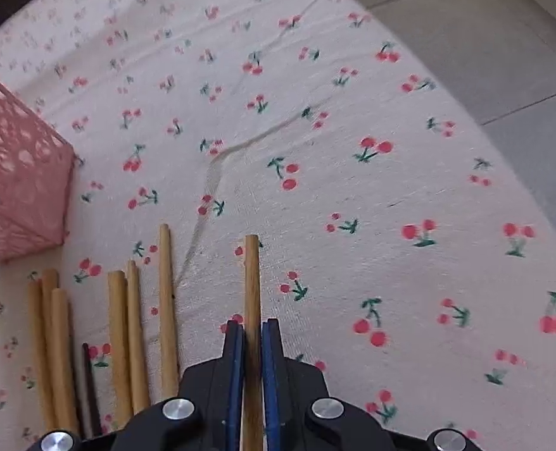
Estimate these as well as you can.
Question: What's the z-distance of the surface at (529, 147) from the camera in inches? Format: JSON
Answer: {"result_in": 16.4}

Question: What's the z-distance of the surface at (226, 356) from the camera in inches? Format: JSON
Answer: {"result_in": 3.8}

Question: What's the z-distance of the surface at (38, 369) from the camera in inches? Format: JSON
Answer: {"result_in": 6.2}

